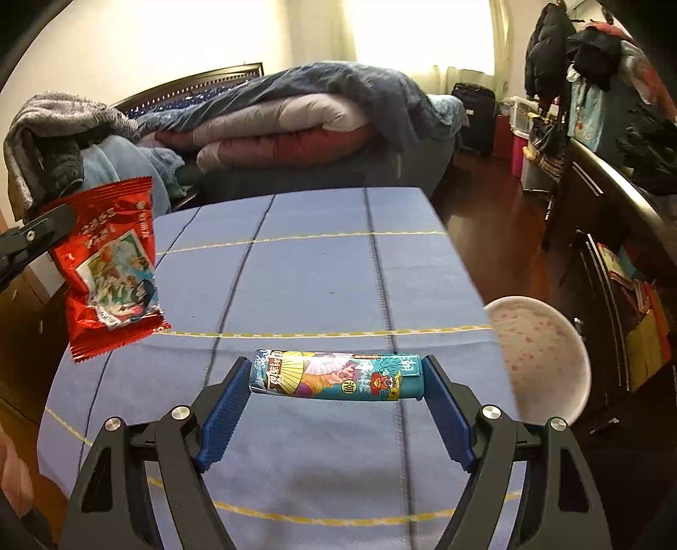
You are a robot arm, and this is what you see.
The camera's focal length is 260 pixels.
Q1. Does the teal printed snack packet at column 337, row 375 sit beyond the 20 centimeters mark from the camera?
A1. no

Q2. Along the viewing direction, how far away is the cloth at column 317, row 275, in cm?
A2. Depth: 28.7 centimeters.

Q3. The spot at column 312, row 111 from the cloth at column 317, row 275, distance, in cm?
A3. Around 36.1 centimeters, point to point.

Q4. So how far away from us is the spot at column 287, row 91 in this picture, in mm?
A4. Roughly 440 millimeters from the viewpoint.

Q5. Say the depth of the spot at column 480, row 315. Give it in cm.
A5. Its depth is about 22.8 centimeters.

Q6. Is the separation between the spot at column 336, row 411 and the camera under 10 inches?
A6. yes

